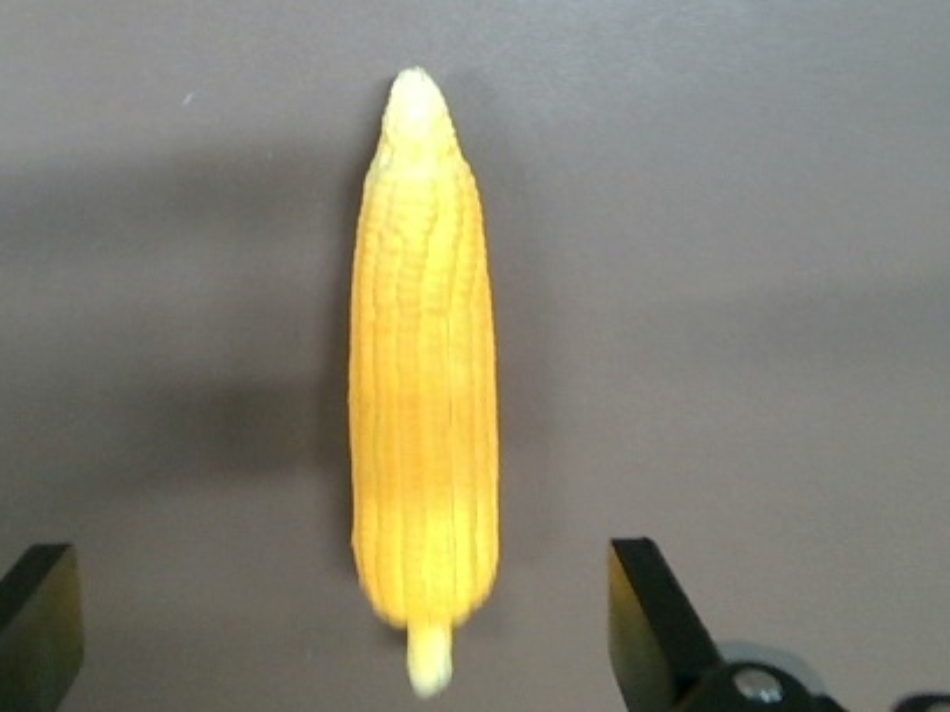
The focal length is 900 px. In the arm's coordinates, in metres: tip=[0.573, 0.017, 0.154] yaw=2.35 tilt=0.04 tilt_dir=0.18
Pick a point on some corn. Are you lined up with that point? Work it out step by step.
Corn: at (424, 417)
Going straight down, the gripper lands at: (375, 369)
Gap right in the image ~ 0.015 m
Gap up in the image ~ -0.015 m
Image right, in the arm's axes = (cos(yaw), sin(yaw)) = (cos(2.35), sin(2.35)) = (-0.703, 0.711)
Image up, in the arm's axes = (-sin(yaw), cos(yaw)) = (-0.711, -0.703)
Move = gap right * image right + gap up * image up = 0.015 * (-0.703, 0.711) + (-0.015) * (-0.711, -0.703) = (0.000, 0.021) m
New position = tip + move = (0.573, 0.017) + (0.000, 0.021) = (0.573, 0.038) m
Distance to move = sqrt(0.000**2 + 0.021**2) = 0.021 m
Lined up (within 0.02 m)? 0.021 >= 0.02, so no
